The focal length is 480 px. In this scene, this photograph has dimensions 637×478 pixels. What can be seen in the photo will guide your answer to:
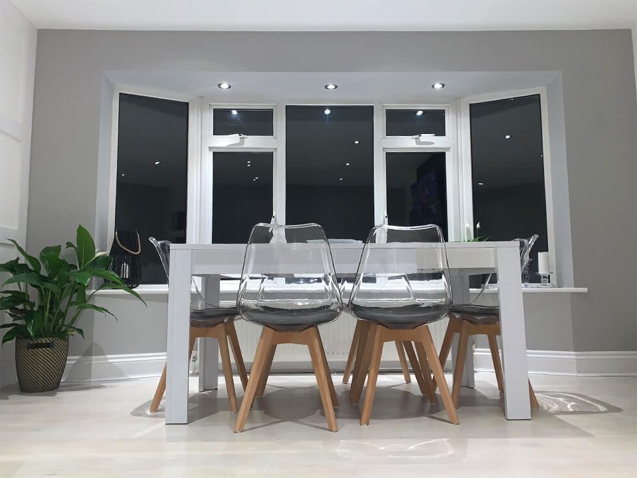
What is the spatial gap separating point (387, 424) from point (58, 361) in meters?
1.98

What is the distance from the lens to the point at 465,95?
12.5ft

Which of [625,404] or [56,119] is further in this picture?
[56,119]

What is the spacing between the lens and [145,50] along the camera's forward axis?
11.1ft

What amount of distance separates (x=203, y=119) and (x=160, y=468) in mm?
2933

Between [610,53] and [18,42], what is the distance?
13.3ft

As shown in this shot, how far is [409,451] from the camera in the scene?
160cm

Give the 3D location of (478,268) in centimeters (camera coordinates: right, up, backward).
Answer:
(74, -14, -221)

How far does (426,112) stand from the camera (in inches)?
155

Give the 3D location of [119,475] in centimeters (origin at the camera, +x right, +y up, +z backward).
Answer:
(-58, -69, -140)

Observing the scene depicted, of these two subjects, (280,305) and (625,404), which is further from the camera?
(625,404)

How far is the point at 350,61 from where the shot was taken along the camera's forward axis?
134 inches

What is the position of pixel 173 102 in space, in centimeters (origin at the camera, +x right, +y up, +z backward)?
(-115, 108, -379)

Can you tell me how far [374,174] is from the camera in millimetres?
3854

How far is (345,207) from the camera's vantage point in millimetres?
3852

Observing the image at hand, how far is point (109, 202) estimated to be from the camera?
11.3ft

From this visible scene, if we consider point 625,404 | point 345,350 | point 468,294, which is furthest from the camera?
point 345,350

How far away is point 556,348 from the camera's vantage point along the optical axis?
3254 millimetres

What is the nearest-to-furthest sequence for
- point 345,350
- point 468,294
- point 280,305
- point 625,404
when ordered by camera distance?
1. point 280,305
2. point 625,404
3. point 468,294
4. point 345,350

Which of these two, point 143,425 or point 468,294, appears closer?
point 143,425

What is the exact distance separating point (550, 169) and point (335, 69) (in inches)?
69.9

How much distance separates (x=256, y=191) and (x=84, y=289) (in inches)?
59.0

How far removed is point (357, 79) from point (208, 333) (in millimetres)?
2234
